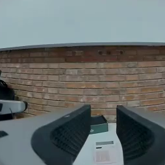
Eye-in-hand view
Pick the nearer of the spot at column 156, row 10 and the spot at column 30, row 99.
the spot at column 156, row 10
distance from camera to the spot at column 77, row 46?
35.5 inches
Give an estimate of the distance between the spot at column 50, row 110 and the spot at column 37, row 34.
28.7 inches
